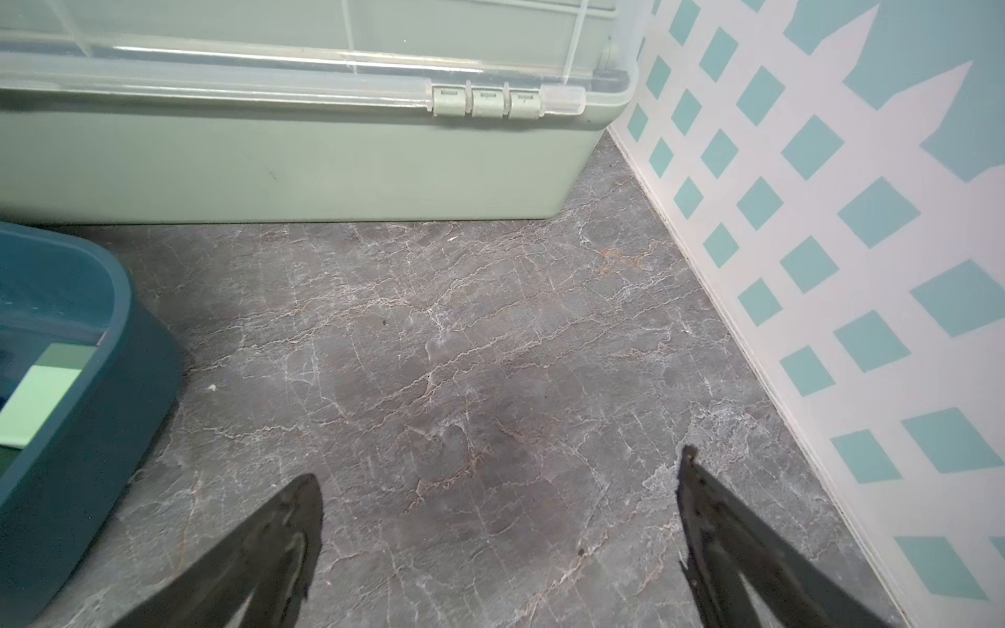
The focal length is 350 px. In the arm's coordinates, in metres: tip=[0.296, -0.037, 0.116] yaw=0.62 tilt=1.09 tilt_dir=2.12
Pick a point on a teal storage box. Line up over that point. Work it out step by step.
Teal storage box: pixel (116, 397)
Going straight down, the gripper lands at: (470, 541)
Error right in the image ≈ -0.158 m
Error up in the image ≈ 0.043 m
Image right, in the arm's axes = (cos(yaw), sin(yaw)) = (cos(0.62), sin(0.62)) = (0.814, 0.581)
Image up, in the arm's axes = (-sin(yaw), cos(yaw)) = (-0.581, 0.814)
Move = error right × image right + error up × image up = -0.158 × (0.814, 0.581) + 0.043 × (-0.581, 0.814) = (-0.154, -0.057) m
Target = tip + move = (0.296, -0.037) + (-0.154, -0.057) = (0.142, -0.094) m
Length of the move = √((-0.154)² + (-0.057)²) = 0.164 m
Lined up to begin with (within 0.02 m)? 0.164 ≥ 0.02, so no
